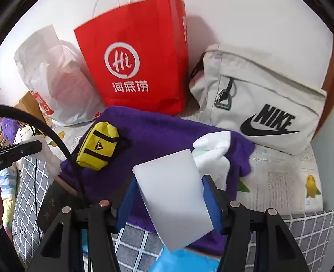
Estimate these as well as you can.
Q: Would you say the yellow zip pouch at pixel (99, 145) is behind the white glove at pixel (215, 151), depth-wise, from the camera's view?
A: Yes.
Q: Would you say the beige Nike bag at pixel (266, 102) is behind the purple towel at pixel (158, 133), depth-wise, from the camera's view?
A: No.
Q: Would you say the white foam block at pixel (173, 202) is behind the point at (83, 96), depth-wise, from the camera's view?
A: No.
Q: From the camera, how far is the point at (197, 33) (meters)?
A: 0.261 meters.
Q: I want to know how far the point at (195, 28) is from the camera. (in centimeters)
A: 25.2 centimeters.
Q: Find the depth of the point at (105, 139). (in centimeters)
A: 27.5 centimeters.
